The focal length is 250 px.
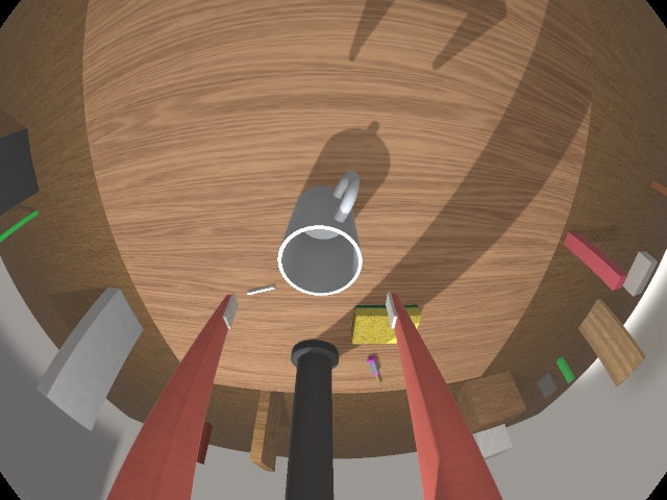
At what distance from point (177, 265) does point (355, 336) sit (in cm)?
30.5

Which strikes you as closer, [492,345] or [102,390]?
[492,345]

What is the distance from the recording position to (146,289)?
1.201 ft

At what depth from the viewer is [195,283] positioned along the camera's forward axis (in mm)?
357

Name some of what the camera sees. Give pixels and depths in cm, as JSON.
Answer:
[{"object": "mug", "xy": [322, 249], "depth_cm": 29.1}, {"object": "sponge", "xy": [377, 324], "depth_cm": 36.4}, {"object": "screwdriver", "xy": [374, 367], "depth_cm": 44.7}]

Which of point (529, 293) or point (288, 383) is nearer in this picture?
point (529, 293)

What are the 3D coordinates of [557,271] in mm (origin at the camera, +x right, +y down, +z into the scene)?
(1448, 138, 1152)

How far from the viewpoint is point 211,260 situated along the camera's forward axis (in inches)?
13.13

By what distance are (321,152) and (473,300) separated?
0.346 m

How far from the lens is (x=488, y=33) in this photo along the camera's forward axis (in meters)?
0.173

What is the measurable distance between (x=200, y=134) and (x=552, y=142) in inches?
18.54

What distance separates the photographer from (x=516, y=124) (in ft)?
0.755

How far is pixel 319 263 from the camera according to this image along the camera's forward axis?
0.877ft

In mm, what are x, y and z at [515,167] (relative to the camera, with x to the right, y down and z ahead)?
(245, -112, 260)

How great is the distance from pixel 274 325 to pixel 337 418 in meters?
2.245

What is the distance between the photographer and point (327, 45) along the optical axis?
0.197m

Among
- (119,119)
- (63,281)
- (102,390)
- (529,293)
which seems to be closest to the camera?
(119,119)

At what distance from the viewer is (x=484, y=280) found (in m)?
0.359
